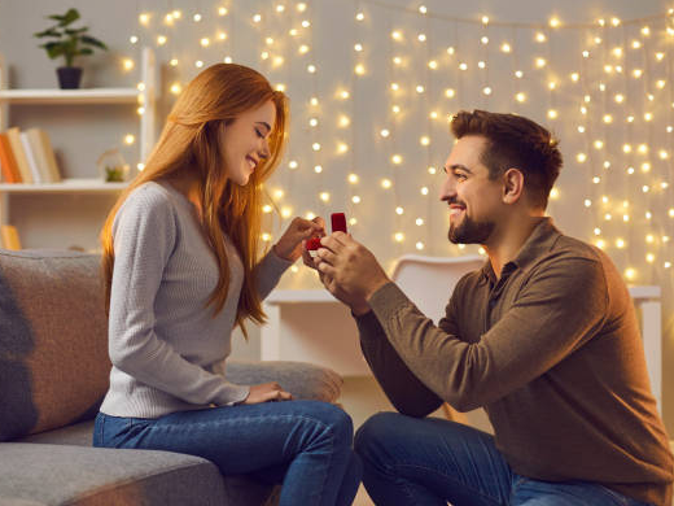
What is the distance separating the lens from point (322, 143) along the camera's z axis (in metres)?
3.36

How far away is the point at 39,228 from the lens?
3.41 metres

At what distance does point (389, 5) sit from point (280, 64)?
53 cm

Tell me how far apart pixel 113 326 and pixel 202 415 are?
0.74ft

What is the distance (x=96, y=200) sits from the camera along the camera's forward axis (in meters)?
3.42

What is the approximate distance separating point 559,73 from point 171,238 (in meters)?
2.40

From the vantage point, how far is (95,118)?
342 cm

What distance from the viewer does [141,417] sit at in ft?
4.66

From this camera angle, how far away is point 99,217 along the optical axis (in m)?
3.42

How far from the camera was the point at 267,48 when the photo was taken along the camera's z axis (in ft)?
11.1

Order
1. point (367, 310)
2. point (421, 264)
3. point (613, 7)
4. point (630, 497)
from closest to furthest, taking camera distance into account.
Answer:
point (630, 497)
point (367, 310)
point (421, 264)
point (613, 7)

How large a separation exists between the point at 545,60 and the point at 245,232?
2.12 m

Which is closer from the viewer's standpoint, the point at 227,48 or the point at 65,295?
the point at 65,295

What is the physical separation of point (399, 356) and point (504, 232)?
0.31 meters

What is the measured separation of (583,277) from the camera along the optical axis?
1.28m

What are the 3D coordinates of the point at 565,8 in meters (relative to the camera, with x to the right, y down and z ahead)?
(0.98, -1.04, 3.36)

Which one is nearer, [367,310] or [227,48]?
[367,310]

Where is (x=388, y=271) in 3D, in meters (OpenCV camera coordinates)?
(0.21, 0.08, 3.28)

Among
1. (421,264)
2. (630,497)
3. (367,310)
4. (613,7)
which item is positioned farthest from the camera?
(613,7)

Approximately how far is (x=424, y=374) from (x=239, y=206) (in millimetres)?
618

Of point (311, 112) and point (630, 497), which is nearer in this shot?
point (630, 497)

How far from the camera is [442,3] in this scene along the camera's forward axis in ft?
11.1

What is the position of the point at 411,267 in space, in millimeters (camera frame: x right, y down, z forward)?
(255, 51, 2694)
